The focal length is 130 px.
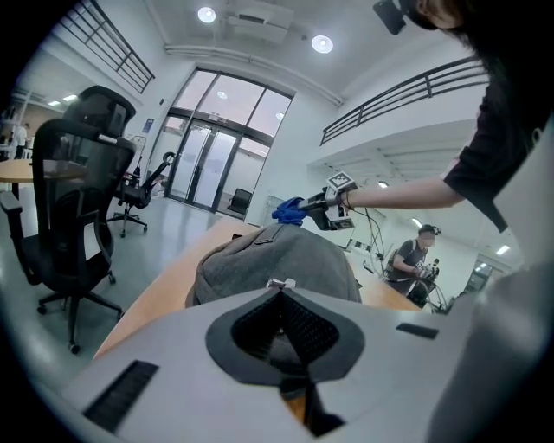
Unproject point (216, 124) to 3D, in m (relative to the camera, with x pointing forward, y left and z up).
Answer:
(3.168, 1.858, 2.937)

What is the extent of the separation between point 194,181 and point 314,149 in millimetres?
3788

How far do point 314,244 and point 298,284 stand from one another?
0.120 meters

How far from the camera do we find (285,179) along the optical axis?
3749 mm

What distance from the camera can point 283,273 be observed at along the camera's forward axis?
0.686 feet

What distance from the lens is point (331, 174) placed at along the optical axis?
4.029 meters

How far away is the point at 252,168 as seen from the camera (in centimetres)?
376.4

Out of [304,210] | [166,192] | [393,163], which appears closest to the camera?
[304,210]

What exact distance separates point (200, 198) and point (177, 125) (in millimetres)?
2541

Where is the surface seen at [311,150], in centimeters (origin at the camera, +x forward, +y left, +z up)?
(370.6, -99.6, 223.7)

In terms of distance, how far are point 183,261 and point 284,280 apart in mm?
248

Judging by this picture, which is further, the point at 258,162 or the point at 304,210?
the point at 258,162

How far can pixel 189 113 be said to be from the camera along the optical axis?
2.865 meters

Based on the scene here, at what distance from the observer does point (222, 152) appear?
3443 millimetres

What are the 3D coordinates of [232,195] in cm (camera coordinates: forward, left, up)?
(379.2, 140.6, 81.8)

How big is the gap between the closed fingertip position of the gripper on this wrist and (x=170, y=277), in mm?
247

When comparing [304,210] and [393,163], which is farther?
[393,163]

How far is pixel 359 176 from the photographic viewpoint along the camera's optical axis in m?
3.478

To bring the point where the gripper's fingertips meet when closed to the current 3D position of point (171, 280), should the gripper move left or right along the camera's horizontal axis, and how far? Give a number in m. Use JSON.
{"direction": "left", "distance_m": 0.214}

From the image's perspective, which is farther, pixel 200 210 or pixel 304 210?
pixel 200 210

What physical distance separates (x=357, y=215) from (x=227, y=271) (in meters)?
5.569

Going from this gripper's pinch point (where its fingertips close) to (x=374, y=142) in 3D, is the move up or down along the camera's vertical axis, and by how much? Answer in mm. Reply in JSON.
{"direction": "up", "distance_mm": 1288}

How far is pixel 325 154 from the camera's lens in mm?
3025

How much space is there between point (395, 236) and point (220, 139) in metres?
8.058

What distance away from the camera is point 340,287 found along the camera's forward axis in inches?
7.91

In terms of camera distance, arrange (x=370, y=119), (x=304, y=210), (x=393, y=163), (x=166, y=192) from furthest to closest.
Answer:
(x=166, y=192) > (x=393, y=163) > (x=370, y=119) > (x=304, y=210)

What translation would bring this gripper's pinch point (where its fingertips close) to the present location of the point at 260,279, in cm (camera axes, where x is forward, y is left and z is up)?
(7.8, 3.5, -3.4)
